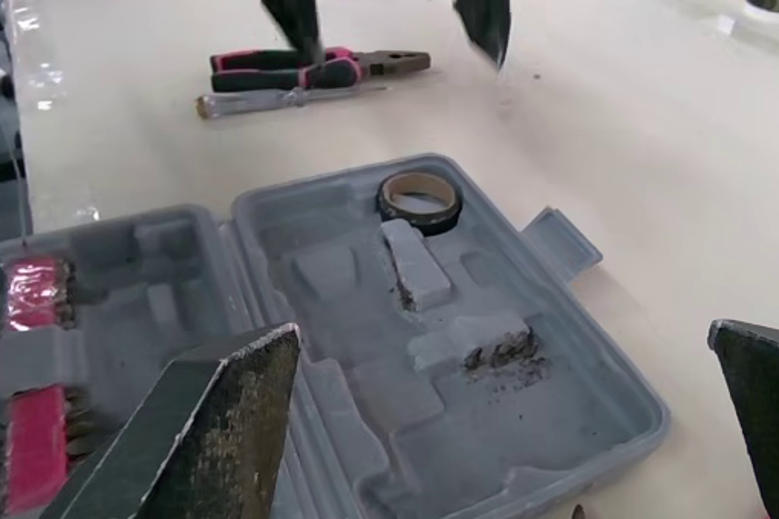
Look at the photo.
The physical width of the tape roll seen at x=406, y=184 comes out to 1.7 inches.
